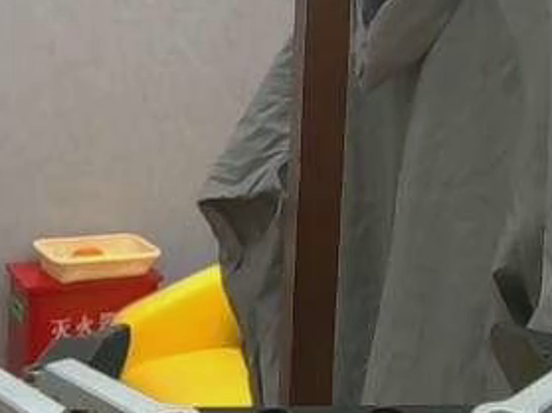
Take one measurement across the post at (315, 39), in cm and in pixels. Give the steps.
True size ≈ 3.9 cm
Edges: (295, 38), (349, 41)
Size in pixels = sqrt((349 - 295)^2 + (41 - 38)^2) = 54 px
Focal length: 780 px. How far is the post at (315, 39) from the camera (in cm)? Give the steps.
Depth = focal length * true size / size in pixels = 780 * 3.9 / 54 = 56.3 cm
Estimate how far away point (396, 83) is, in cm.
58.2
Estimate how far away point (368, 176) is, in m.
0.609
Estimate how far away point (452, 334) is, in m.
0.514
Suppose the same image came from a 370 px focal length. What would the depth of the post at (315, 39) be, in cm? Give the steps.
Depth = focal length * true size / size in pixels = 370 * 3.9 / 54 = 26.7 cm
